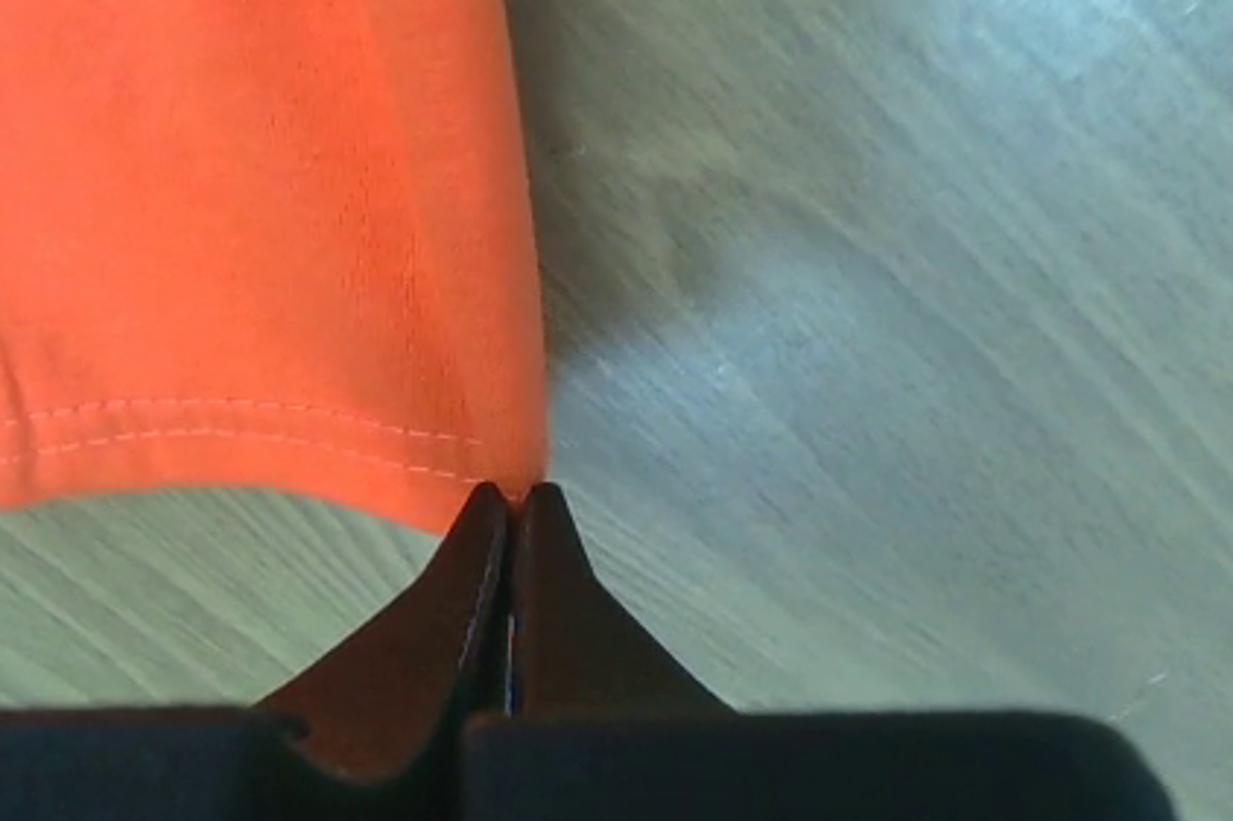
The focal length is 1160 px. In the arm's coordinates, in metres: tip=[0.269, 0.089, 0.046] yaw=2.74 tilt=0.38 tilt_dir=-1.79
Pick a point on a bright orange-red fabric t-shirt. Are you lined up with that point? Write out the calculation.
Bright orange-red fabric t-shirt: pixel (71, 147)
Going straight down, the gripper lands at: (536, 423)
Gap right in the picture: about -0.065 m
Gap up in the picture: about 0.039 m
Picture right, in the arm's axes = (cos(yaw), sin(yaw)) = (cos(2.74), sin(2.74)) = (-0.920, 0.391)
Picture up, in the arm's axes = (-sin(yaw), cos(yaw)) = (-0.391, -0.920)
Move = gap right * picture right + gap up * picture up = -0.065 * (-0.920, 0.391) + 0.039 * (-0.391, -0.920) = (0.045, -0.061) m
New position = tip + move = (0.269, 0.089) + (0.045, -0.061) = (0.314, 0.028) m
Distance to move = sqrt(0.045^2 + (-0.061)^2) = 0.076 m
Lined up (within 0.02 m)? 0.076 >= 0.02, so no
